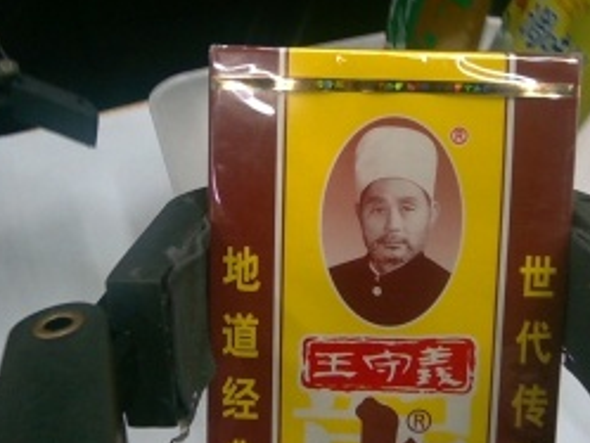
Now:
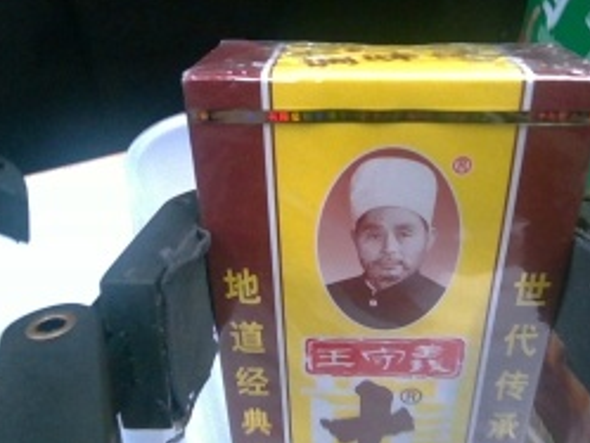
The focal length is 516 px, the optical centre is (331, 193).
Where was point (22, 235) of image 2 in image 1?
[93, 143]
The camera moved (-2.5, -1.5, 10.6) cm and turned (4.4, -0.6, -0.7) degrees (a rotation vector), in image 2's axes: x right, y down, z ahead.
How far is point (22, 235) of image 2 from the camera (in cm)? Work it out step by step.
Same point in image 1: (93, 143)
Lens distortion: small
Corrected for the turn = (93, 143) rotated by (-4.4, 0.6, 0.7) degrees = (101, 180)
Shift in x = 101 - 22 = 79 px
Pixels from centre = 101 - 331 = -230 px
Depth = (focal length * move right - pixels from centre * move ahead) / shift = (516 * (-2.5) - (-230) * 10.6) / 79 = (-1290 - (-2438)) / 79 = 1148 / 79 = 14.5 cm
